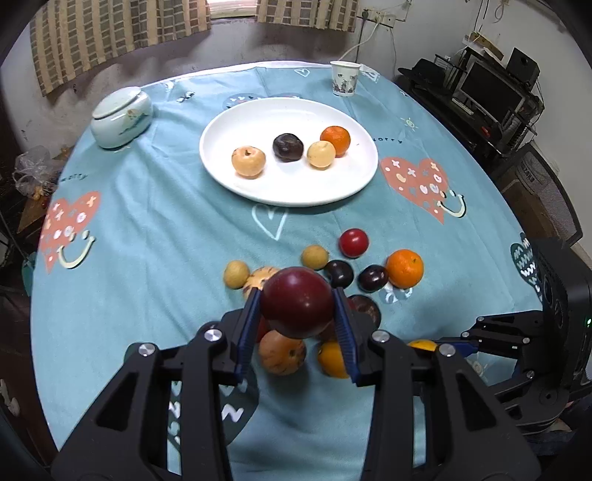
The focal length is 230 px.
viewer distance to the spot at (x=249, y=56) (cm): 82
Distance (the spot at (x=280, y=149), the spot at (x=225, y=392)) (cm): 29
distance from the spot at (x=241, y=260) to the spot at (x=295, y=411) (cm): 16
